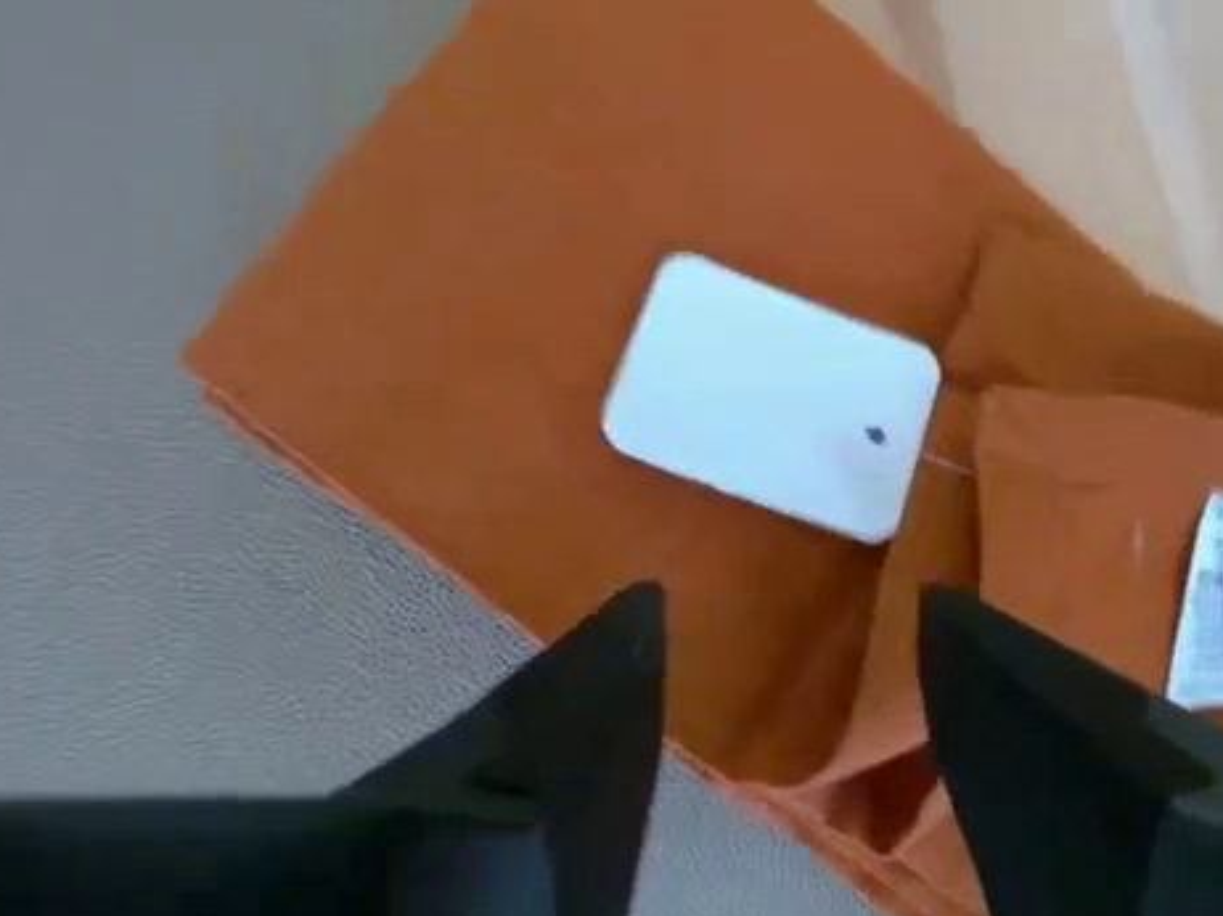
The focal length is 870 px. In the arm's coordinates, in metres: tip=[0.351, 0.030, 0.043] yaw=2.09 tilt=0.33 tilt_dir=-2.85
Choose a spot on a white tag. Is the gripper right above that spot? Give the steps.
White tag: pixel (769, 398)
Going straight down, the gripper lands at: (766, 570)
Gap right in the picture ~ -0.001 m
Gap up in the picture ~ 0.029 m
Picture right, in the arm's axes = (cos(yaw), sin(yaw)) = (cos(2.09), sin(2.09)) = (-0.496, 0.868)
Picture up, in the arm's axes = (-sin(yaw), cos(yaw)) = (-0.868, -0.496)
Move = gap right * picture right + gap up * picture up = -0.001 * (-0.496, 0.868) + 0.029 * (-0.868, -0.496) = (-0.025, -0.015) m
Target = tip + move = (0.351, 0.030) + (-0.025, -0.015) = (0.326, 0.015) m
Distance to move = sqrt((-0.025)**2 + (-0.015)**2) = 0.029 m
Lined up (within 0.02 m)? 0.029 >= 0.02, so no
